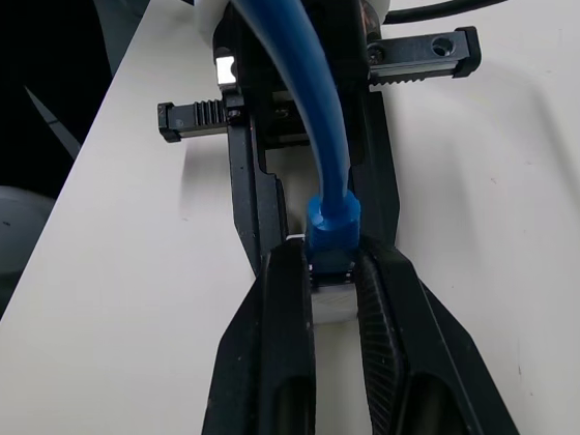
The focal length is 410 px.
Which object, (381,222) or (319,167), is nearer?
(319,167)

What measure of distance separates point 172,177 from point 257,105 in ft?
0.21

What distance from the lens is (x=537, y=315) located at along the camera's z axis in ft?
0.44

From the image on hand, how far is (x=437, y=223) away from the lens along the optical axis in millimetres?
151

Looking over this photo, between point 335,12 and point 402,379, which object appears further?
point 335,12

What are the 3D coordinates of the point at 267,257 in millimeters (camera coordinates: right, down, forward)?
(-4, 8, 81)

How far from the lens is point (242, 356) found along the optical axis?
64 mm

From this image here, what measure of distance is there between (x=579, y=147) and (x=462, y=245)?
0.228ft

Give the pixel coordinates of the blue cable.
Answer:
[331,224]

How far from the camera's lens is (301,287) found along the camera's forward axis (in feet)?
0.24

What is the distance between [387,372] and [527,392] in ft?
0.28

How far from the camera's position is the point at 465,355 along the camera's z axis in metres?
0.06

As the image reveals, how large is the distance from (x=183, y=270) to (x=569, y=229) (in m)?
0.14

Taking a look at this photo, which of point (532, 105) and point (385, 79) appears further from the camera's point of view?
point (532, 105)

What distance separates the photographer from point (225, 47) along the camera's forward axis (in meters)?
0.12

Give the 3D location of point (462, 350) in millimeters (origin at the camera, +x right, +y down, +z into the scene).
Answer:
(27, 21, 64)

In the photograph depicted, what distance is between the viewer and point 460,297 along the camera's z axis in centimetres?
13.7

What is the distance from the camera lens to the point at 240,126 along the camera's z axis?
12.7cm
